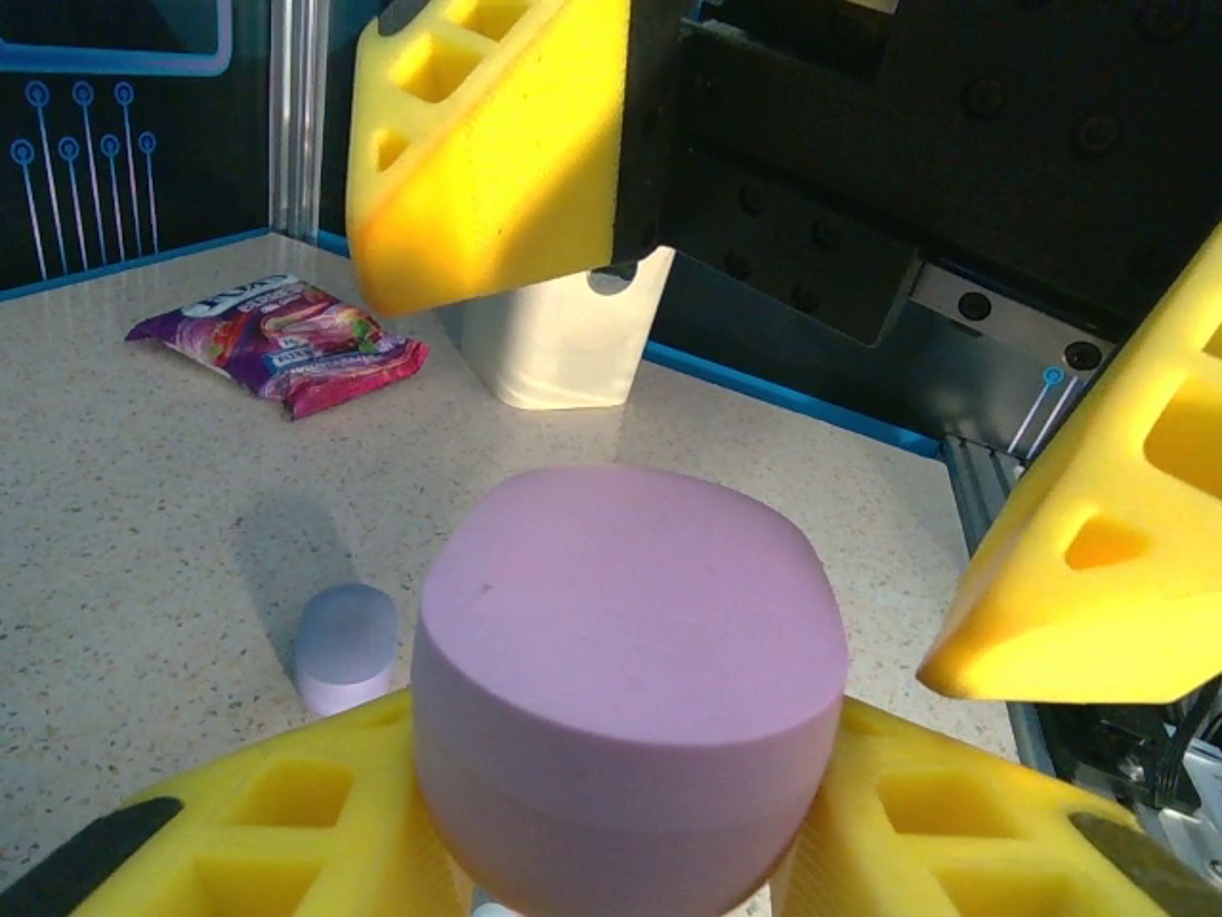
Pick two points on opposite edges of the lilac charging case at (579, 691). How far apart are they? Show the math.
Real size ≈ 3.5 cm
Edges: (413, 691), (842, 691)
Size in the image = 842 - 413 = 429 px
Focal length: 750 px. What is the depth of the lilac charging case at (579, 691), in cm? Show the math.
Depth = focal length × real size / size in the image = 750 × 3.5 / 429 = 6.1 cm
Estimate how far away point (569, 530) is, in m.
0.073
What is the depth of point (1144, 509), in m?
0.061
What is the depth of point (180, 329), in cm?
49.3
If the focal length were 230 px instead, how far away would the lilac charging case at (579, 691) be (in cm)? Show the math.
Depth = focal length × real size / size in the image = 230 × 3.5 / 429 = 1.9 cm
